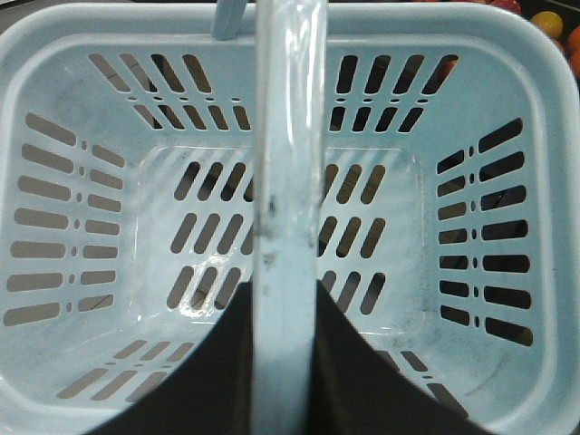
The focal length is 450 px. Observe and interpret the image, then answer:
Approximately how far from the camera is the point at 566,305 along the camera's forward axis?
18.9cm

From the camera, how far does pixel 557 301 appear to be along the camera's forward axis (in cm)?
19.3

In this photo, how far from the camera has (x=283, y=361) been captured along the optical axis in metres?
0.085

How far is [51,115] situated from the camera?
0.249 m

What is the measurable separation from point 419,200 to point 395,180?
0.075 ft

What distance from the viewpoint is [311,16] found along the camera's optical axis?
9.4cm

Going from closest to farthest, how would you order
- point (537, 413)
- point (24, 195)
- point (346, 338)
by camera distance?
point (346, 338) → point (537, 413) → point (24, 195)

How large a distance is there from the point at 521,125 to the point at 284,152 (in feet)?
0.593

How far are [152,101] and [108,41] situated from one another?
73 millimetres

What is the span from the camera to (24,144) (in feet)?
0.772

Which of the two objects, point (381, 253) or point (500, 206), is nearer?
point (500, 206)

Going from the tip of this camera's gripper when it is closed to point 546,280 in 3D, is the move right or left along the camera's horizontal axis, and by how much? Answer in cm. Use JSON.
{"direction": "right", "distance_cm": 11.7}

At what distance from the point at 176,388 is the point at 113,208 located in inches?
11.01

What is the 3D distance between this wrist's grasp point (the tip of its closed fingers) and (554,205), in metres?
0.145

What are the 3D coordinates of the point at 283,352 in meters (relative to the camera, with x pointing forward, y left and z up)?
(0.085, -0.001, -0.029)

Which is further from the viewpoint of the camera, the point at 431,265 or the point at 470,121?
the point at 431,265

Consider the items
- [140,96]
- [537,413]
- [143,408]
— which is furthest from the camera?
[140,96]

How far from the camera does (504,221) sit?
0.754 feet

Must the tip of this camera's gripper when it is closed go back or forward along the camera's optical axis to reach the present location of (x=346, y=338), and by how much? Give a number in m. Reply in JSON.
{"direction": "back", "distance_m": 0.033}

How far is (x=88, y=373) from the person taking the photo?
251mm

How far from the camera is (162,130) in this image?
33.8 cm

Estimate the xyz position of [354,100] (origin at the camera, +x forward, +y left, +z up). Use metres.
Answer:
(0.288, -0.050, 0.063)

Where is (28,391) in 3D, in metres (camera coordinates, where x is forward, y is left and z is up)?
(0.215, 0.118, -0.092)

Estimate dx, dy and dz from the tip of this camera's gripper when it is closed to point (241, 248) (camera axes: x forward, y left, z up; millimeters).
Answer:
(233, 29, -9)

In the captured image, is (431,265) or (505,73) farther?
(431,265)

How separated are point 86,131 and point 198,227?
11.1 centimetres

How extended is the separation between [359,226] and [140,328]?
175mm
